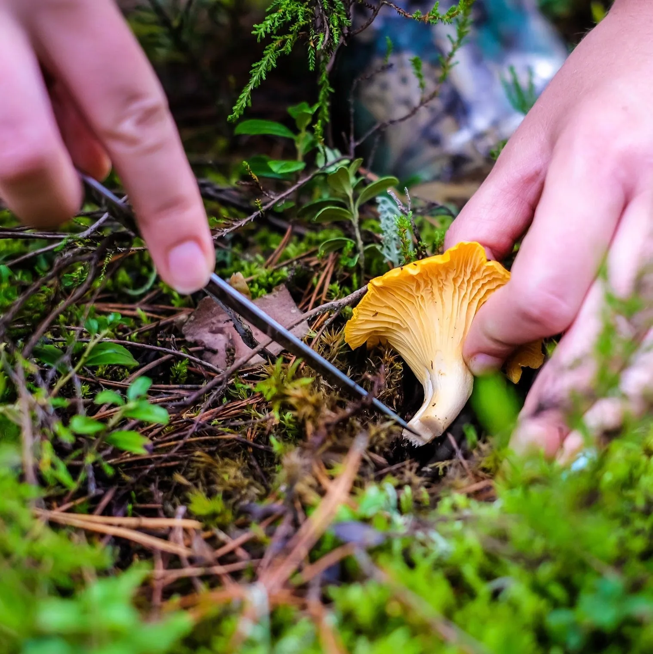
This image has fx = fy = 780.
Query: How long is the knife blade at pixel (263, 319)? Report lengths in millimeters. A rough figure will do. Spell it out.
Result: One hundred one millimetres
Query: Can I get the width of the chanterelle mushroom at pixel (432, 327)? Report lengths in millimeters. A rough figure will do. Spell it out.
Result: Forty-eight millimetres
Query: I'm curious how wide the mushroom stem is. Report lengths in millimeters. A rough figure will do. Spell it out.
Result: Thirteen millimetres
